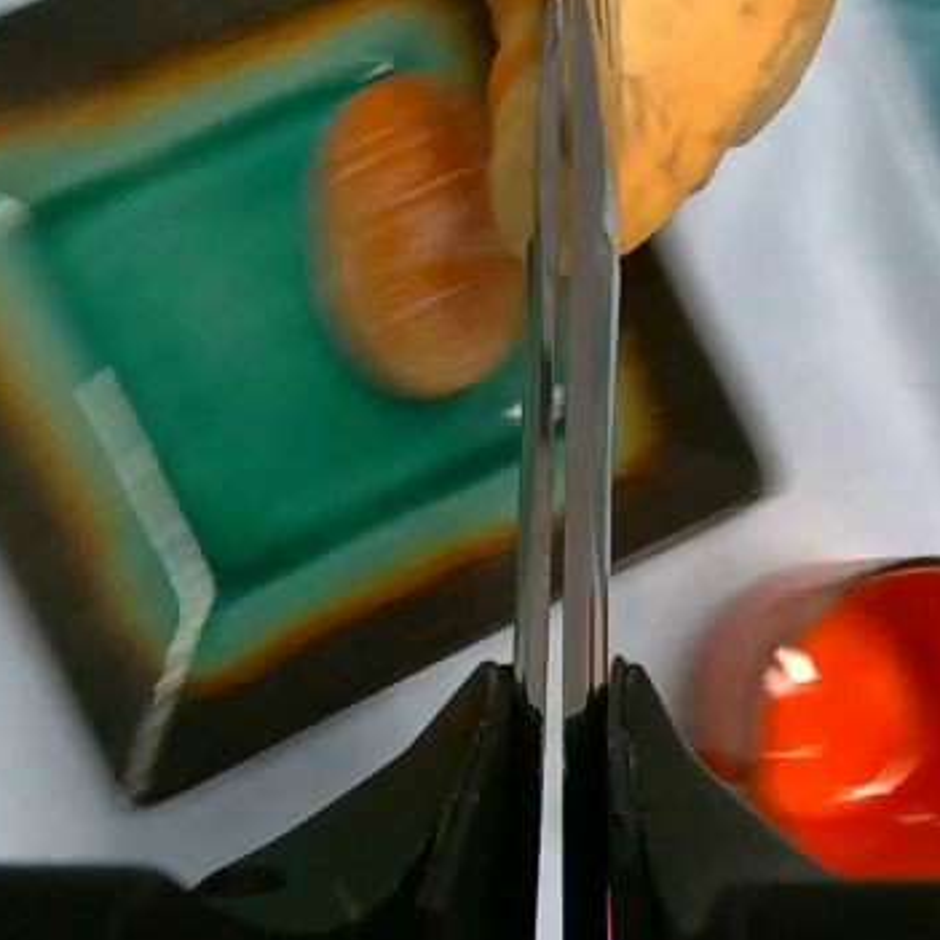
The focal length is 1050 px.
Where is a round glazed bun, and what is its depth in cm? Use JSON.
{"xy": [403, 234], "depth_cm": 27.1}
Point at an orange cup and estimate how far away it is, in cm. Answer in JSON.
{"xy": [919, 716], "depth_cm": 32.6}
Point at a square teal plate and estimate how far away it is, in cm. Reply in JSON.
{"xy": [100, 287], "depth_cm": 29.3}
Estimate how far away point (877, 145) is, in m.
0.325
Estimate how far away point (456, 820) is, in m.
0.091
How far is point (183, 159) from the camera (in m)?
0.296
